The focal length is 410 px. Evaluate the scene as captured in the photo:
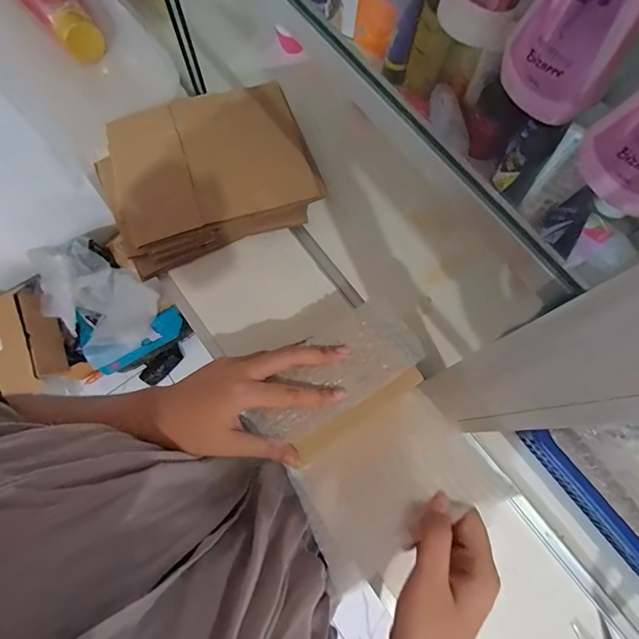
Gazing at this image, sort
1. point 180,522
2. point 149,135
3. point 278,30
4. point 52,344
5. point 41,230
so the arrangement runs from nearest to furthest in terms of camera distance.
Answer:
point 180,522 → point 149,135 → point 278,30 → point 52,344 → point 41,230

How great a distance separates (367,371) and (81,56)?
54.8 centimetres

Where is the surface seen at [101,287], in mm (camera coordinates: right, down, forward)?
(-688, -101, 1285)

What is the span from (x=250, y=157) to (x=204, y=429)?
0.296m

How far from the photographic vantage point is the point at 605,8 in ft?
0.564

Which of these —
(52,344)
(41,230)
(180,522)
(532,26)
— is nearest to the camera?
(532,26)

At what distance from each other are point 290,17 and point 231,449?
1.843 feet

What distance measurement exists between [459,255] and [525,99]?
0.871 ft

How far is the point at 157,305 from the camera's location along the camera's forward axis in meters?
1.332

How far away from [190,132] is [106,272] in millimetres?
988

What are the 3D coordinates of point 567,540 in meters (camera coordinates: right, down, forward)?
(0.242, 0.216, 0.395)

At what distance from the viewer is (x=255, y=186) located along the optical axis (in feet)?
1.453

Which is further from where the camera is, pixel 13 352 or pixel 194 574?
pixel 13 352

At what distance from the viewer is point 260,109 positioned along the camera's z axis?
469 mm

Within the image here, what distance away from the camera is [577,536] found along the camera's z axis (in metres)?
0.398

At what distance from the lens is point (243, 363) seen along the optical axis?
341 mm

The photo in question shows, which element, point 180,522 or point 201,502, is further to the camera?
point 201,502

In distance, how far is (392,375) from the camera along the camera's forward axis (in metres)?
0.344

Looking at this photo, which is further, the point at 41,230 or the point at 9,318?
the point at 41,230

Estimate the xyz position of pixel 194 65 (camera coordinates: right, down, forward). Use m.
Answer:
(-0.139, -0.282, 0.455)

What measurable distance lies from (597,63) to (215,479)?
384mm

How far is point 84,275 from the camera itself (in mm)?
1291

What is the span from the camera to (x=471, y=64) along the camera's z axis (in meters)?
0.487
